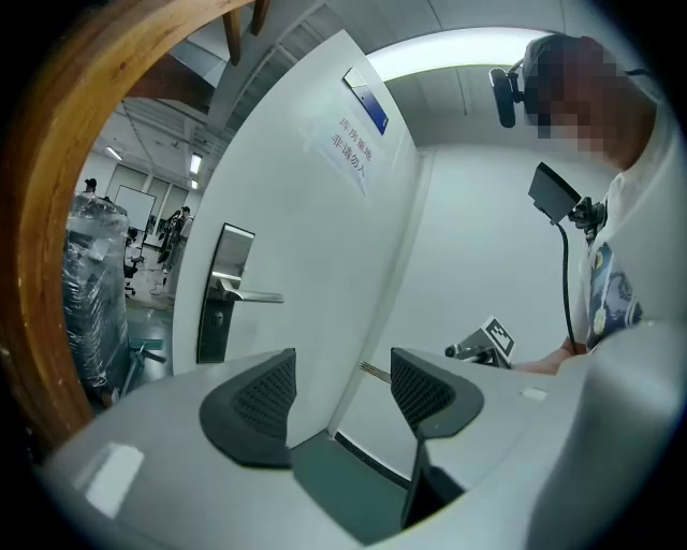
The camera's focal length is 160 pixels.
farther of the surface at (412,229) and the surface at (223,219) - The surface at (412,229).
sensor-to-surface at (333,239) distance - 19.5 inches.
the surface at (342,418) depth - 31.4 inches.
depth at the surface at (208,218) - 9.4 inches.
